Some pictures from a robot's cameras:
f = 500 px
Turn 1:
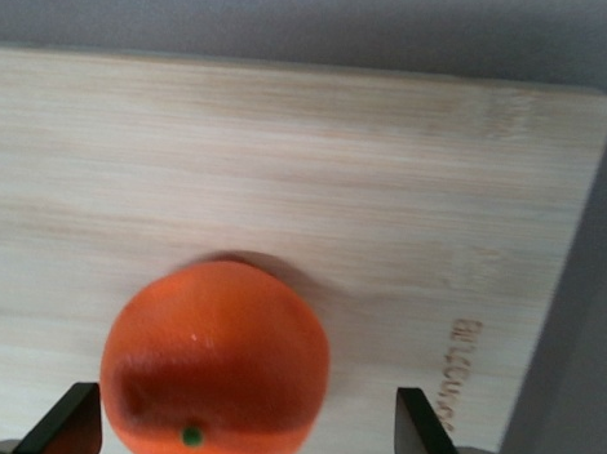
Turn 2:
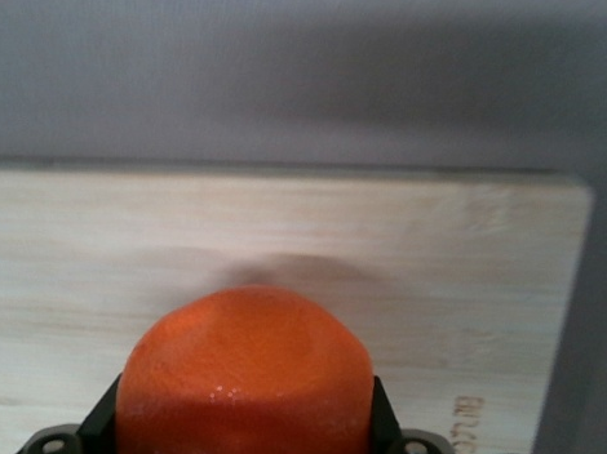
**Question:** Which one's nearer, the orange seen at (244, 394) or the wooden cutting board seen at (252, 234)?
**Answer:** the orange

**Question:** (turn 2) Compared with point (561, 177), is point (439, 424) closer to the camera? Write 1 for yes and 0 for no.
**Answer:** 0

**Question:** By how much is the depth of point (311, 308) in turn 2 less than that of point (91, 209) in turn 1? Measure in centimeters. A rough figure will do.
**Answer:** 3 cm

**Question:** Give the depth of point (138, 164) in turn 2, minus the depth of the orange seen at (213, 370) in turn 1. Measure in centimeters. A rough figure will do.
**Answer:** 3 cm

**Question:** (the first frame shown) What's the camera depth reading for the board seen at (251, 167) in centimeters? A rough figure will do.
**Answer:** around 17 cm

